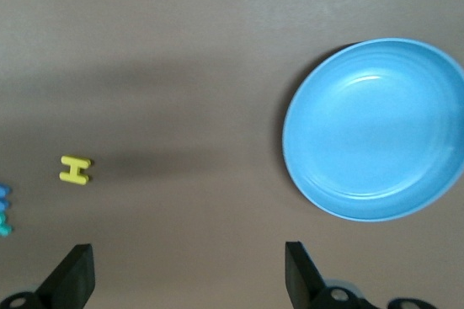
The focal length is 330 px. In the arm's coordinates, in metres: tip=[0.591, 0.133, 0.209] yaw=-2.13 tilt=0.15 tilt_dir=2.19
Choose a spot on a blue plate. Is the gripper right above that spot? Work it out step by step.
Blue plate: pixel (381, 130)
Spot straight below the gripper: (210, 135)
Error right in the image: about 0.187 m
Error up in the image: about 0.006 m
Image right, in the arm's axes = (cos(yaw), sin(yaw)) = (cos(-2.13), sin(-2.13)) = (-0.531, -0.848)
Image up, in the arm's axes = (-sin(yaw), cos(yaw)) = (0.848, -0.531)
Move = error right * image right + error up * image up = 0.187 * (-0.531, -0.848) + 0.006 * (0.848, -0.531) = (-0.094, -0.162) m
New position = tip + move = (0.591, 0.133) + (-0.094, -0.162) = (0.497, -0.029) m
Distance to move = sqrt((-0.094)^2 + (-0.162)^2) = 0.187 m
Lined up (within 0.02 m)? 0.187 >= 0.02, so no
